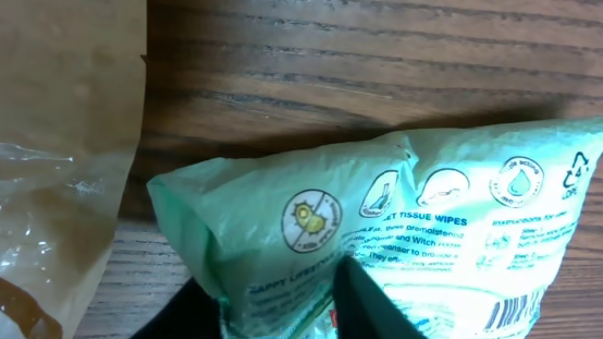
fingertip-to-brown paper bag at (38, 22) lateral offset = Left by 4.0 cm
distance, fingertips to the barcode = 7.4 cm
shift to point the gripper at the green wipes packet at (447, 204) = Right by 4.1 cm, up by 2.3 cm
